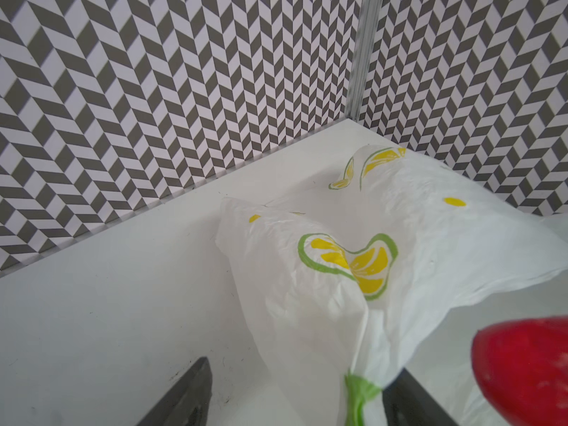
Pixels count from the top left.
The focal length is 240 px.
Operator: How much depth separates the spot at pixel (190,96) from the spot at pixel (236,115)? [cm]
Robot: 7.1
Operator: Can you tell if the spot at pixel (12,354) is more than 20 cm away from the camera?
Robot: Yes.
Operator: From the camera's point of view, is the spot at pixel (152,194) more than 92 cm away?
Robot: No.
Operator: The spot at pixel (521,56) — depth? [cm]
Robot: 41.4
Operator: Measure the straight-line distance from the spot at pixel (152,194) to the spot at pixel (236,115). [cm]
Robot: 22.3
